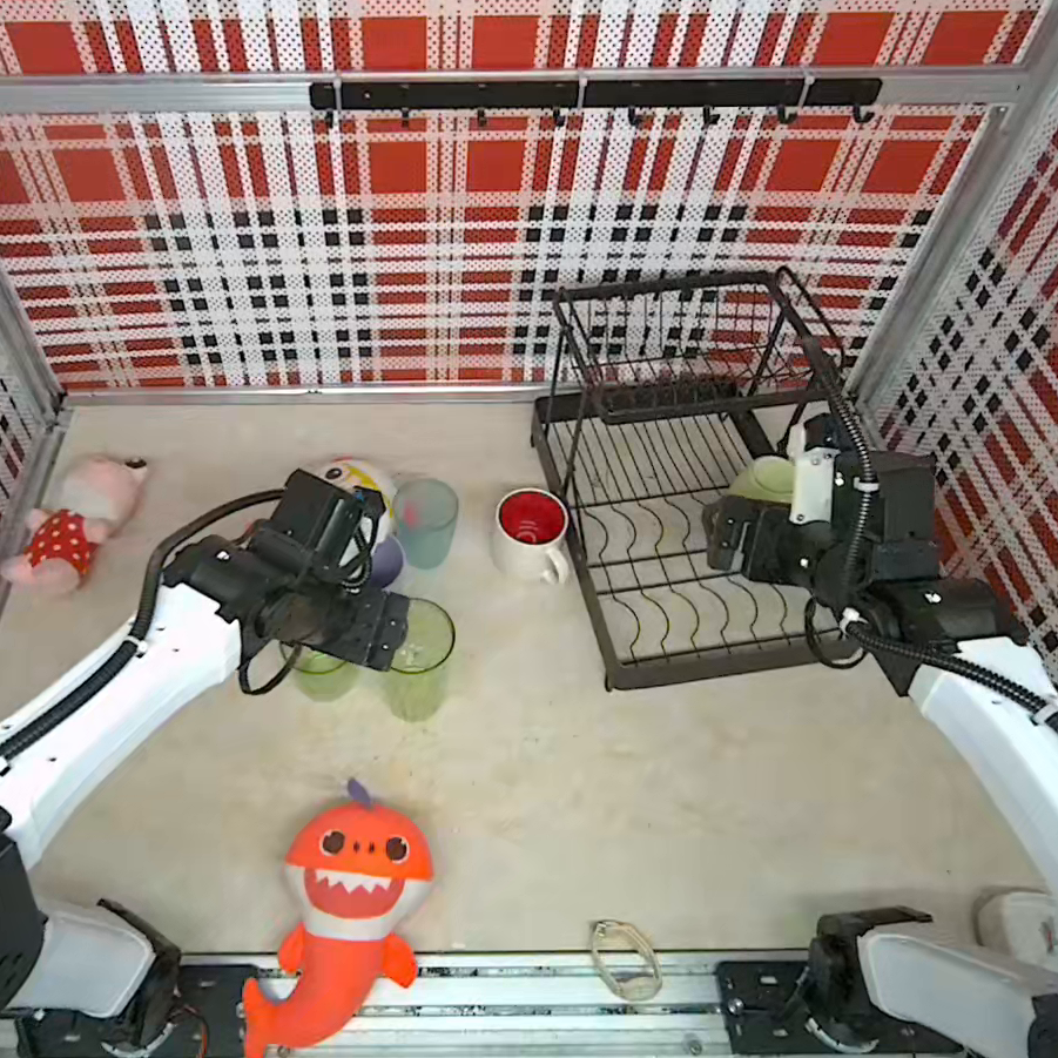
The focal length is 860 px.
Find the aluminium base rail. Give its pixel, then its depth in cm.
(474, 1048), 73.6 cm
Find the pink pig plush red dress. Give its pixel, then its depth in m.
(65, 537), 1.005 m
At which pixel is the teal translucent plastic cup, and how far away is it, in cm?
(425, 513), 103.4 cm
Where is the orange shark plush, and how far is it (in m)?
(354, 871), 0.766 m
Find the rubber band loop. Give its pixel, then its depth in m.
(634, 989), 0.741 m
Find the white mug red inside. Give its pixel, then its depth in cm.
(530, 524), 106.4 cm
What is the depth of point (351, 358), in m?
1.270
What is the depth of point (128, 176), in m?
1.015
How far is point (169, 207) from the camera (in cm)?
104.7
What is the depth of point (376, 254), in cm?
111.9
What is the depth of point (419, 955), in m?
0.776
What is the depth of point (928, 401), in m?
1.139
